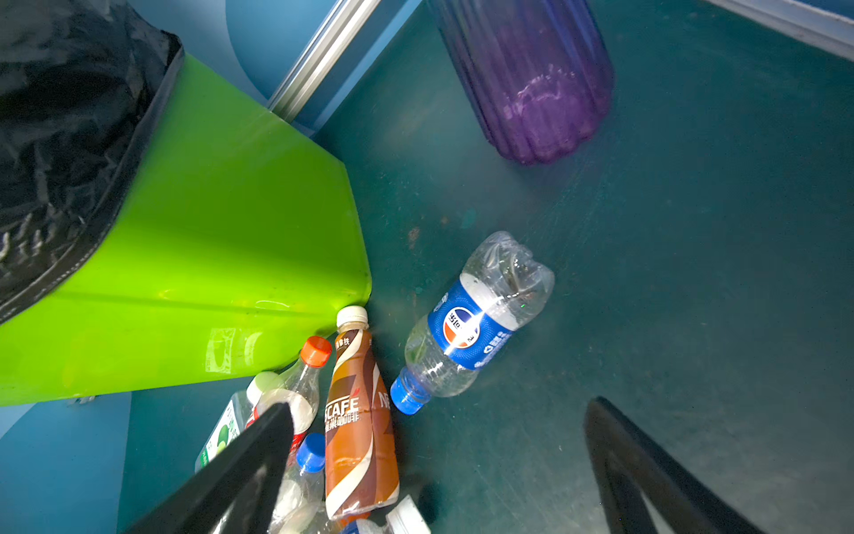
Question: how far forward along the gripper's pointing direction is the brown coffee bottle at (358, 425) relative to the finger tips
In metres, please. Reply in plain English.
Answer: Depth-wise, along the approach, the brown coffee bottle at (358, 425) lies in front of the fingers by 0.097 m.

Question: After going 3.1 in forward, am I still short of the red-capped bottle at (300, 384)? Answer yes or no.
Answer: Yes

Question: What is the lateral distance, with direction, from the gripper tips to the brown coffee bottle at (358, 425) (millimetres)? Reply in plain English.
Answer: The lateral shift required before the jaws line up with the brown coffee bottle at (358, 425) is 56 mm left.

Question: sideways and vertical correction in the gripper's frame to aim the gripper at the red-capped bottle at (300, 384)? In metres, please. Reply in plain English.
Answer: To line the gripper up with the red-capped bottle at (300, 384) in its own frame, it should move 0.135 m left and 0.181 m down.

